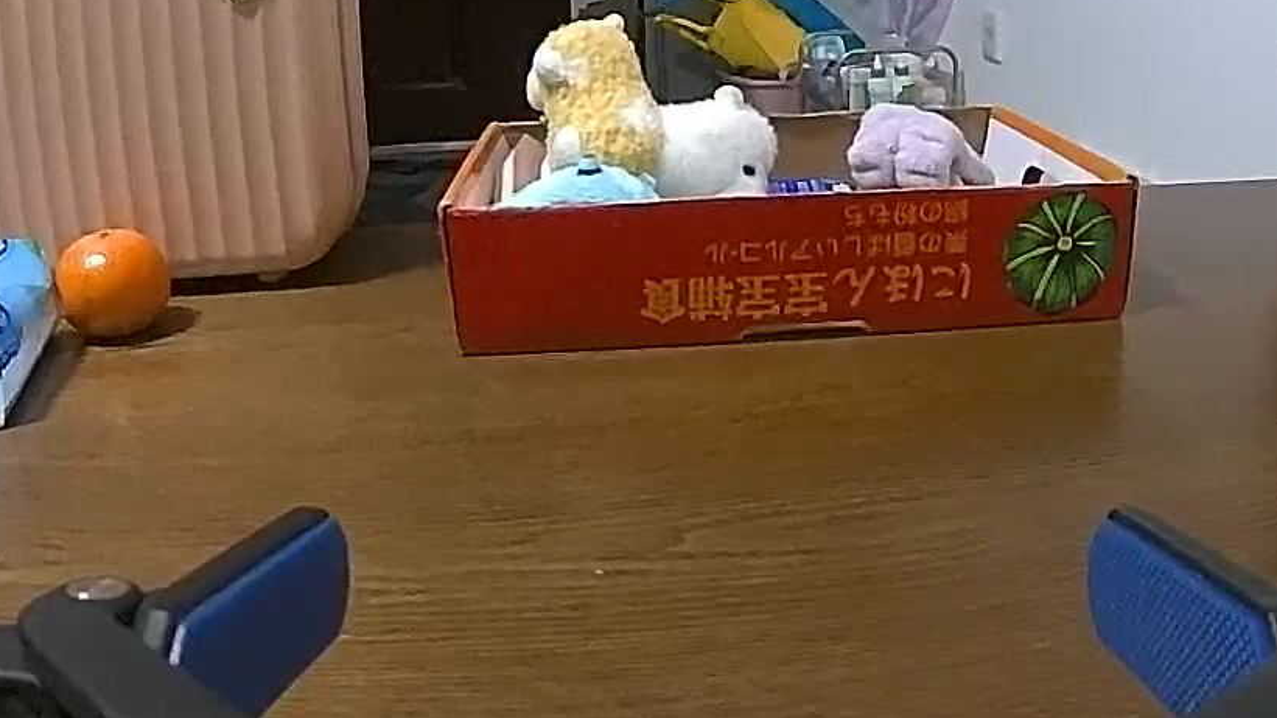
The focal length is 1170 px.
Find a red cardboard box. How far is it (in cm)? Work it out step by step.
Pixel: (680, 271)
Endpoints: (444, 241), (1136, 211)
Size in the image = sqrt((1136 - 444)^2 + (241 - 211)^2) = 693 px
True size: about 32.3 cm
Depth = focal length * true size / size in the image = 1170 * 32.3 / 693 = 54.5 cm
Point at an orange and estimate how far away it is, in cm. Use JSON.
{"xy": [109, 278], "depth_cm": 53.4}
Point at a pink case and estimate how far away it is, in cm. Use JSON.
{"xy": [75, 53], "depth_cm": 56.9}
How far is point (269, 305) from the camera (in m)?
0.597
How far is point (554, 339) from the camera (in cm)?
52.6
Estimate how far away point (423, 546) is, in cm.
36.1
